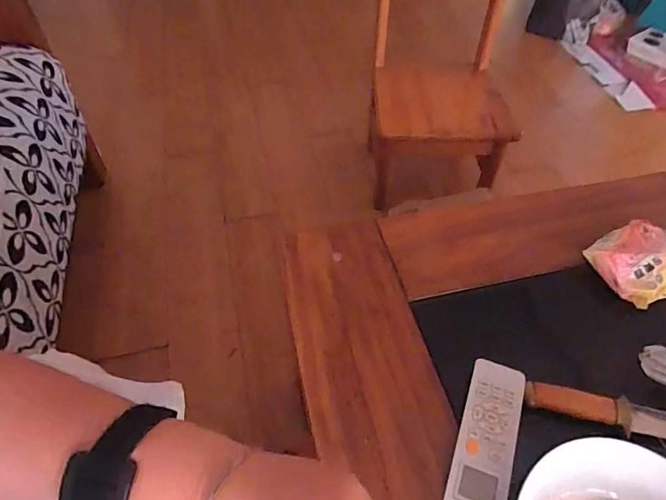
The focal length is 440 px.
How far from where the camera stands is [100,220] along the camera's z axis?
1.270 m

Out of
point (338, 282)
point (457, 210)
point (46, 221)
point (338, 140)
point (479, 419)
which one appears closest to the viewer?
point (479, 419)

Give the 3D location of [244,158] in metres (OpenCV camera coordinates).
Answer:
(-0.298, -0.313, 1.522)

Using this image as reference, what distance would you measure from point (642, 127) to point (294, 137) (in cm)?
122.6

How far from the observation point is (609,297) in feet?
1.535

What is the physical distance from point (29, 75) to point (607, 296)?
101.0 cm

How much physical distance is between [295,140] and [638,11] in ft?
5.196

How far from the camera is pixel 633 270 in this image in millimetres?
465

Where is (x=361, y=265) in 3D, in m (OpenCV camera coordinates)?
(0.034, 0.018, 0.495)

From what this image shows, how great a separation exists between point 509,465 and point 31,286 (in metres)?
0.644

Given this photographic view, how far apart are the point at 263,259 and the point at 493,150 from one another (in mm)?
600

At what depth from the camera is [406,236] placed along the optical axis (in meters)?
0.526

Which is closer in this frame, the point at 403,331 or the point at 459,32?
the point at 403,331

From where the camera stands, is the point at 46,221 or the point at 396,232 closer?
the point at 396,232

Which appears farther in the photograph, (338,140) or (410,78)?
(338,140)

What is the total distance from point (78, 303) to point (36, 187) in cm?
21.2

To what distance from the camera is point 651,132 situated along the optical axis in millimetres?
1455

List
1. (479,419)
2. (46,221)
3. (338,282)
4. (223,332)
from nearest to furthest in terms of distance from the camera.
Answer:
(479,419), (338,282), (46,221), (223,332)

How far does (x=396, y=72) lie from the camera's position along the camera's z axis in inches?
43.71

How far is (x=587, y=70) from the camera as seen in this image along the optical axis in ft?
5.395

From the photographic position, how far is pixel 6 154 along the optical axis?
0.690 m

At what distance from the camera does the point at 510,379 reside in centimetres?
38.7

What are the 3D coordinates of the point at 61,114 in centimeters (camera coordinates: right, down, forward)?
(-52.2, -26.3, 88.9)
